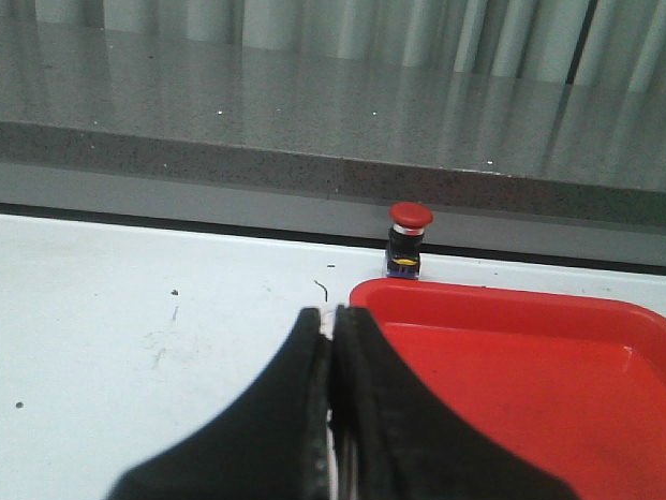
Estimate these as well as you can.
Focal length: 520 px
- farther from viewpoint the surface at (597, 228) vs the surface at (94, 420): the surface at (597, 228)
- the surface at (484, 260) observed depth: 55.9cm
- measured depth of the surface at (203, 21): 105.0cm
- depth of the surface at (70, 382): 34.4cm
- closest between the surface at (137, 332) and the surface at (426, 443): the surface at (426, 443)
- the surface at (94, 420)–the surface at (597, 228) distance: 47.9cm
